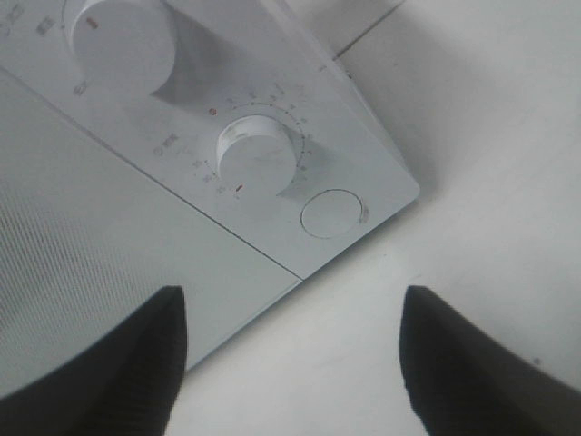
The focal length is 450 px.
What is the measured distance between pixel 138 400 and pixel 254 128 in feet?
0.449

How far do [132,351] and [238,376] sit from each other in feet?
0.778

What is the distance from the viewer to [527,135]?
256 mm

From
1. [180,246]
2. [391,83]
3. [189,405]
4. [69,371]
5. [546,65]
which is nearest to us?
[69,371]

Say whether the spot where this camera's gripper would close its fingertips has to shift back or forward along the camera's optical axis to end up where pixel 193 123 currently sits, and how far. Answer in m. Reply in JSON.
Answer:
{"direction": "forward", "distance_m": 0.088}

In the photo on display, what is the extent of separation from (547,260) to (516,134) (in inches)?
3.33

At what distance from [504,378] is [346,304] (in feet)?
0.651

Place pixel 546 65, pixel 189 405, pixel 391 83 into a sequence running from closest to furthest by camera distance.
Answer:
pixel 546 65
pixel 189 405
pixel 391 83

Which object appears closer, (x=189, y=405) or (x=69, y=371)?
(x=69, y=371)

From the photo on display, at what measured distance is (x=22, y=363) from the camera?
0.285m

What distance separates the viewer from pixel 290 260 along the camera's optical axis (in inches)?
10.70

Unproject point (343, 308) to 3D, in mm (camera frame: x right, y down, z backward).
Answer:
(32, 65, -273)

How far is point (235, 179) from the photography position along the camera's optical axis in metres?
0.210

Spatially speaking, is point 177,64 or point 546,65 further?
point 546,65

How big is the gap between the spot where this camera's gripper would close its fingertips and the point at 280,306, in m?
0.195

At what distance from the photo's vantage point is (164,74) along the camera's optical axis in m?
0.176

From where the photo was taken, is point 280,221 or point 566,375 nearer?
point 566,375

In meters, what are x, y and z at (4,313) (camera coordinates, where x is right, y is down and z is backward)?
(-0.162, 0.064, -0.259)

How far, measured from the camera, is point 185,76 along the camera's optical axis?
0.194 meters

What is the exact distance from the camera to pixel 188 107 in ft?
0.666

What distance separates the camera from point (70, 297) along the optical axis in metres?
0.261

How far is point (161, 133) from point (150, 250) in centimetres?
7.4

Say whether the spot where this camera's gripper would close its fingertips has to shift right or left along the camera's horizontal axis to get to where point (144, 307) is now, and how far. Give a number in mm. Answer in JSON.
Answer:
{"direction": "left", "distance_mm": 33}

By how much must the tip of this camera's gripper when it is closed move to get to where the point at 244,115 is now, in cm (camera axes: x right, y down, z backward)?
(-2.1, -7.0, -8.9)

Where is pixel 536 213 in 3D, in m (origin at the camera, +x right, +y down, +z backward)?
(0.121, 0.006, -0.225)

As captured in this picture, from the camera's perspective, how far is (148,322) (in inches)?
3.72

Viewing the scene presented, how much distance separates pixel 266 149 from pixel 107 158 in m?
0.075
